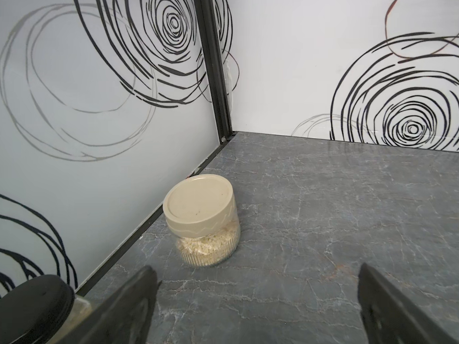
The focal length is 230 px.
**Should I tell a person facing the camera to turn to their left from the black lid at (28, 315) to find the beige-lidded jar? Answer in JSON.**
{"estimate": "yes"}

**After trading the spots of the beige-lidded jar and the black lid, which way would the beige-lidded jar have moved in the picture, right or left? Answer in JSON.**
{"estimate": "left"}

**If they were matching objects, which would take up fewer pixels in this wrist-camera shot, the black lid or the beige-lidded jar? Answer in JSON.**
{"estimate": "the beige-lidded jar"}

**If you scatter-plot the objects' pixel coordinates on matplotlib's default y-up axes without inverting them, which of the black lid or the beige-lidded jar is plotted higher? Answer in JSON.**
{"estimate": "the black lid"}

**Sliding a ruler held flat across the picture from its top edge downward, which of the black lid or the beige-lidded jar does the ruler reach first? Answer in JSON.**
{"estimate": "the beige-lidded jar"}

